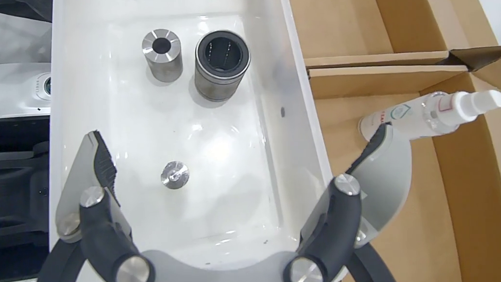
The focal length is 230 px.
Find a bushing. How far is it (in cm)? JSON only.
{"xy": [163, 56], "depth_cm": 22.7}
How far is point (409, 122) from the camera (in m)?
0.217
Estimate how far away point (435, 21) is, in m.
0.265
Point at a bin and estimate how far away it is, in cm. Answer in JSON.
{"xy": [55, 74], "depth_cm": 16.4}
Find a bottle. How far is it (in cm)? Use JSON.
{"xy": [431, 112], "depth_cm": 19.7}
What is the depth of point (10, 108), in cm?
45.3
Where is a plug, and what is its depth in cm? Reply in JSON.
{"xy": [174, 175], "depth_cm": 20.1}
